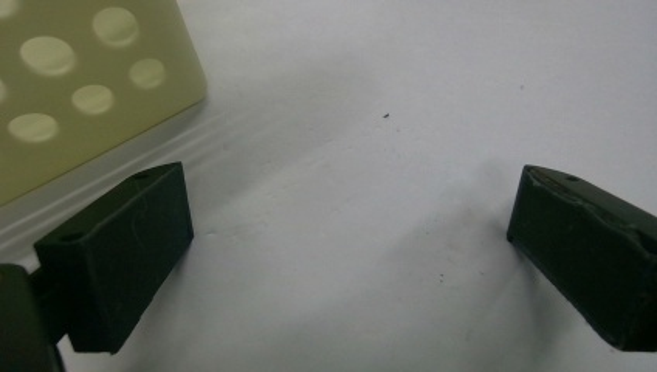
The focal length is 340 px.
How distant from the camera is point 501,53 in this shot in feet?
0.416

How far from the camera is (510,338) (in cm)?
8.5

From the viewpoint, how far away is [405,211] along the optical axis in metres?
0.099

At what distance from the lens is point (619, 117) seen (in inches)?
4.55

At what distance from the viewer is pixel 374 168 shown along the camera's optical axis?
10.5cm

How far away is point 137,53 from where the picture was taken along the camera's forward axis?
8.7 centimetres

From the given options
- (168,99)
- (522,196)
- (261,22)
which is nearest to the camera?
(522,196)

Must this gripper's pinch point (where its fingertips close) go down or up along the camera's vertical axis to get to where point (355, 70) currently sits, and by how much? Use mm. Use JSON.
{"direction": "up", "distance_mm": 44}

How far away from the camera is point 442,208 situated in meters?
0.099

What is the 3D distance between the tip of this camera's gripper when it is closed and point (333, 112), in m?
0.028

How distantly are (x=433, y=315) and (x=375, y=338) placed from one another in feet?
0.053

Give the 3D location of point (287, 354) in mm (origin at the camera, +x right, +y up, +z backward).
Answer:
(-10, -42, -83)

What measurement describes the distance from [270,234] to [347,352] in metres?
0.037

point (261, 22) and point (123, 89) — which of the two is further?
point (261, 22)

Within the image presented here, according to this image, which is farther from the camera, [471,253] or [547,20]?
[547,20]

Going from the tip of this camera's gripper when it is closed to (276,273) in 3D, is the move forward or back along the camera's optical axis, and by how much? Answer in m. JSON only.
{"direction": "back", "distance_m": 0.021}

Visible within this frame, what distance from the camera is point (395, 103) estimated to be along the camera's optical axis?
11.5cm

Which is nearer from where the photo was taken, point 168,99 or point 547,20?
point 168,99

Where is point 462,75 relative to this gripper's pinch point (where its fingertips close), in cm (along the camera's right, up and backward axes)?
(3.9, 4.2, -1.0)

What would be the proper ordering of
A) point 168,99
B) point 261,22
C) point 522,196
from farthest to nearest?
point 261,22, point 168,99, point 522,196

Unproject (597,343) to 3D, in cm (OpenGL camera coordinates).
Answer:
(6.8, -4.0, -8.5)

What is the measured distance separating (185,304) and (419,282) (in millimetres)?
62

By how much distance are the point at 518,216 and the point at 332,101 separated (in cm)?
6.7

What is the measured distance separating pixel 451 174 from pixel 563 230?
0.039m

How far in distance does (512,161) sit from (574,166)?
0.020 m

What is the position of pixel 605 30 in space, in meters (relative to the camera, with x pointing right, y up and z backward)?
(0.111, 0.062, -0.134)

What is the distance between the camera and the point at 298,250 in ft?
0.307
